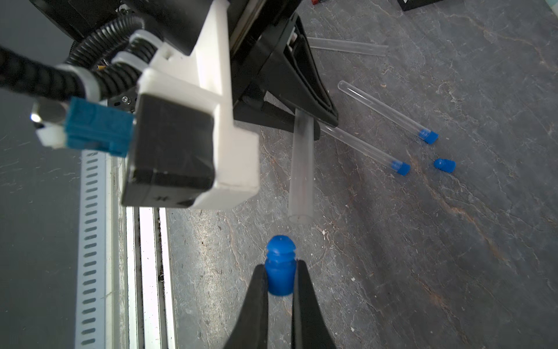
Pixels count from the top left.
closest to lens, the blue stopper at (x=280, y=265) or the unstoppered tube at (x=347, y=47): blue stopper
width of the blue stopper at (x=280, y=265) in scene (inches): 0.6
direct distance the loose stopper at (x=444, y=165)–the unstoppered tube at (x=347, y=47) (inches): 9.3
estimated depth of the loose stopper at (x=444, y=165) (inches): 10.9
